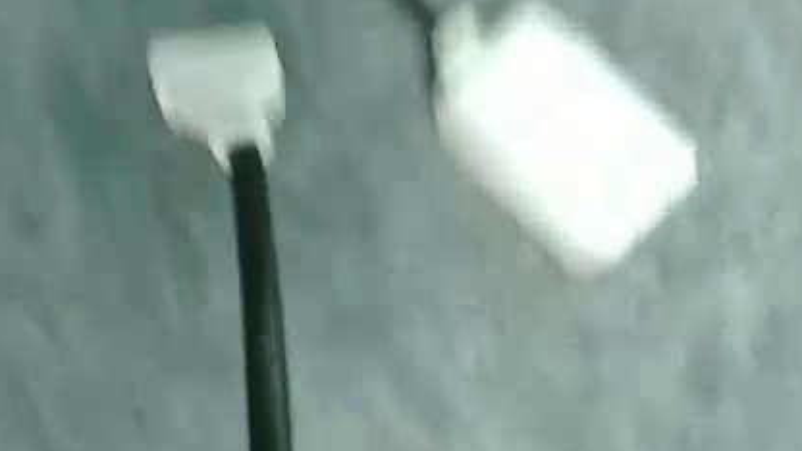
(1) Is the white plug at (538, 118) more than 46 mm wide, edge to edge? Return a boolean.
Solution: False
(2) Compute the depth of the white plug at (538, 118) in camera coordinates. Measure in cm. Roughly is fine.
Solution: 17 cm
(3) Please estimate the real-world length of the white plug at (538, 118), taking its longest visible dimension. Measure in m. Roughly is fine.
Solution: 0.06 m
